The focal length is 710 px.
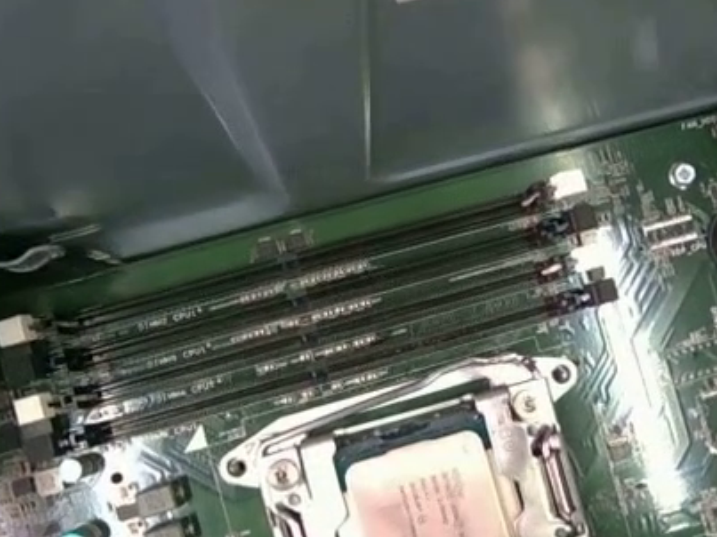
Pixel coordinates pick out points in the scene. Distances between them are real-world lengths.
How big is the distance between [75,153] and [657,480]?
6.63 inches

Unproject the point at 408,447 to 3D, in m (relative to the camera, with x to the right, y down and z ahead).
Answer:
(0.013, 0.048, 0.186)

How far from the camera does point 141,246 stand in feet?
0.656

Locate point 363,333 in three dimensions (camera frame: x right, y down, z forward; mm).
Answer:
(2, 18, 197)

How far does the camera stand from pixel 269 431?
0.194m

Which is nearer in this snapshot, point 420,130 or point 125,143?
point 125,143

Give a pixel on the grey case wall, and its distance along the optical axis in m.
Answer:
(216, 56), 0.107 m

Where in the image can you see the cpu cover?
(290, 475)

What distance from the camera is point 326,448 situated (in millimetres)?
187

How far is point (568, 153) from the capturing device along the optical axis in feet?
0.671

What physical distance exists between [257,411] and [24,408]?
0.057 m

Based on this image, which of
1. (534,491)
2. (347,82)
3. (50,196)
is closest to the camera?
(347,82)

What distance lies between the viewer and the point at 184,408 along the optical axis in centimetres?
19.5

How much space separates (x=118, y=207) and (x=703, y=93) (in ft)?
0.516

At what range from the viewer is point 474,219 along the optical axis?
0.199 m

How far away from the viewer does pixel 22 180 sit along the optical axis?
0.460 feet

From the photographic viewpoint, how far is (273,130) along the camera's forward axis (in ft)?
0.464

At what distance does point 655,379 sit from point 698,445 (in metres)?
0.023

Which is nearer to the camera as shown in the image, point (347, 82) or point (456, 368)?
point (347, 82)
